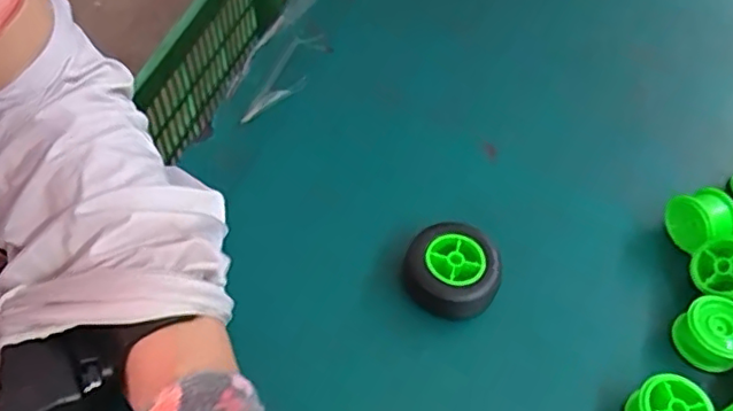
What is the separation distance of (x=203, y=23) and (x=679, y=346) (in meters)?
0.855

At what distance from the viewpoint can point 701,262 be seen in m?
0.360

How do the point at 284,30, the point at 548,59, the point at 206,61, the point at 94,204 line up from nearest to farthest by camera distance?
the point at 94,204 → the point at 284,30 → the point at 548,59 → the point at 206,61

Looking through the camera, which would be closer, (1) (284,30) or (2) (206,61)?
(1) (284,30)

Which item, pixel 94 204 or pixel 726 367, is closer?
pixel 94 204

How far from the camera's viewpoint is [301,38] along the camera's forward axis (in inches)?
18.71

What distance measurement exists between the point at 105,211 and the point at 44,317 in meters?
0.052

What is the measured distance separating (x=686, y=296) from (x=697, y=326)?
3.1cm

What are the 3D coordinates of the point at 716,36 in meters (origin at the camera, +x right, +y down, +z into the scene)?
(0.275, -0.133, 0.522)

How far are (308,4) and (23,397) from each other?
344 mm

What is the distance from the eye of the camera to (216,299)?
0.280 metres

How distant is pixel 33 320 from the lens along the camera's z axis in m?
0.272

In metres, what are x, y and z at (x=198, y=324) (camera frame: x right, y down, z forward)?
(-0.069, 0.048, 0.268)

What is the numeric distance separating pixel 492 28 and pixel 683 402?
0.340 metres

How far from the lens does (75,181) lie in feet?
1.008

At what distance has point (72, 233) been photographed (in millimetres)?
292

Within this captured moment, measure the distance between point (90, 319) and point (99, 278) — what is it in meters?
0.019

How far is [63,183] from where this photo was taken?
30.9cm

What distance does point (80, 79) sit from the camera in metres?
0.334

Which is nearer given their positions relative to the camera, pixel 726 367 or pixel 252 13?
pixel 726 367

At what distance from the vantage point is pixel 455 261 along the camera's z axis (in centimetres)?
34.5

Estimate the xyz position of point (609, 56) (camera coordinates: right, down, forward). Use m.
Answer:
(0.192, -0.118, 0.525)

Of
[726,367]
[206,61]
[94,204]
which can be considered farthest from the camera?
[206,61]
